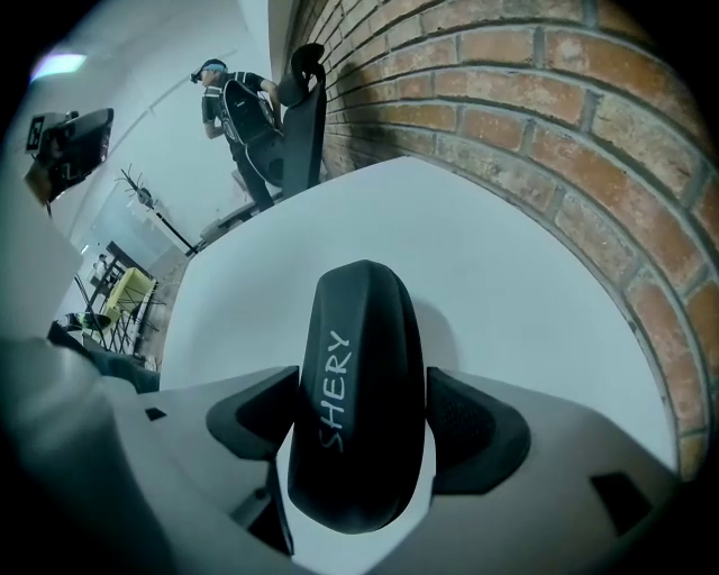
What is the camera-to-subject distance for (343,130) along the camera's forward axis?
613 mm

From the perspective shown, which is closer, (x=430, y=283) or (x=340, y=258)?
(x=430, y=283)

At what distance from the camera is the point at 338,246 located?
0.213 metres

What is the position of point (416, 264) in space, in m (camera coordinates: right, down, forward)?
(0.059, -0.025, 0.173)

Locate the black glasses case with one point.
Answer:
[361, 336]

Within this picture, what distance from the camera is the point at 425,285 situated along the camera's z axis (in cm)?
15.7

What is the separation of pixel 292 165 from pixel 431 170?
49.5 centimetres

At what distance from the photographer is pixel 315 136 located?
1.063ft

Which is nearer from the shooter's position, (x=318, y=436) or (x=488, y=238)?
(x=318, y=436)

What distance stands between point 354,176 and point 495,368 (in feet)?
1.282

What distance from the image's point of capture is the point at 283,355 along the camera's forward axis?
14.8 centimetres

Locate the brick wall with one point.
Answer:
[540, 101]

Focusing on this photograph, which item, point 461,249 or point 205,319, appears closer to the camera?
point 461,249

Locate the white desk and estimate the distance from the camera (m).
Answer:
(507, 281), 0.139 m

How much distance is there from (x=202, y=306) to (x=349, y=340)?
281mm

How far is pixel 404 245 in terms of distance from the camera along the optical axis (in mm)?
191

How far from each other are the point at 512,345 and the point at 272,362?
216 mm

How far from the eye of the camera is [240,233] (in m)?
0.304

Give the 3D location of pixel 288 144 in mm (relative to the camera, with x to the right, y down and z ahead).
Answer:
(-283, -563, 521)

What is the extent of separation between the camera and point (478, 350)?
0.115 metres
